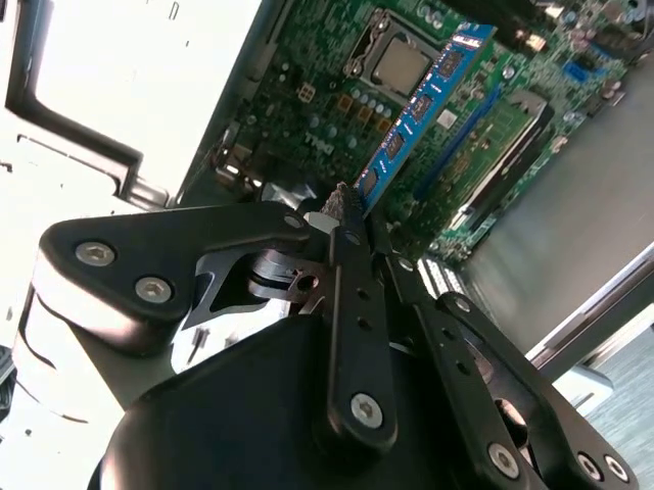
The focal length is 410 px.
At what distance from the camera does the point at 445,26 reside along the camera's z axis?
0.967 feet

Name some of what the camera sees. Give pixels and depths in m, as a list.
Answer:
- stick [425, 103]: 0.154 m
- motherboard [306, 92]: 0.309 m

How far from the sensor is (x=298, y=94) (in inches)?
12.20

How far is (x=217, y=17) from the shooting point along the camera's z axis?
166 mm

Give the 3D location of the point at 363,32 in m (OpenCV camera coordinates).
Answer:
(0.028, -0.154, 0.295)

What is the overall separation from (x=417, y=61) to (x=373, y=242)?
0.218m

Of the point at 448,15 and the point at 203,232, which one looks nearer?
the point at 203,232

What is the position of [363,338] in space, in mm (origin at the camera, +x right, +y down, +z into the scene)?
(8, 20, 82)

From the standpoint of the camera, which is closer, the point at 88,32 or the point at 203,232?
the point at 203,232

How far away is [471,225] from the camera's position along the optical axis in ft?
1.223

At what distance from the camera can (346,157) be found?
345 mm

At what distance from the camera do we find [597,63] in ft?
1.001

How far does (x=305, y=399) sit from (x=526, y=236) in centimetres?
32.2

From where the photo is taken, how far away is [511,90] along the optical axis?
0.319 m

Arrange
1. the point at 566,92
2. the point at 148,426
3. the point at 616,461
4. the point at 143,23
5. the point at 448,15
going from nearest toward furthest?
the point at 148,426
the point at 616,461
the point at 143,23
the point at 448,15
the point at 566,92

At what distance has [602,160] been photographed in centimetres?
30.2

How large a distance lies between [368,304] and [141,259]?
5.0cm

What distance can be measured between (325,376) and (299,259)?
0.159 ft
